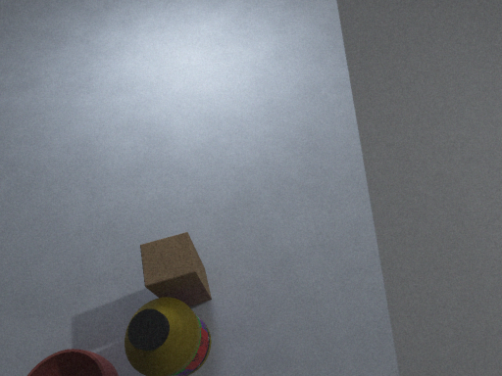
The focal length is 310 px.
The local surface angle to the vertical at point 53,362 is 4°.
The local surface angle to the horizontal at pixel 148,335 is 0°.
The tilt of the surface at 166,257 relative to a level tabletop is 0°.
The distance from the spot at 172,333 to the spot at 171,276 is 0.049 m.
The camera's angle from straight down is 31°.
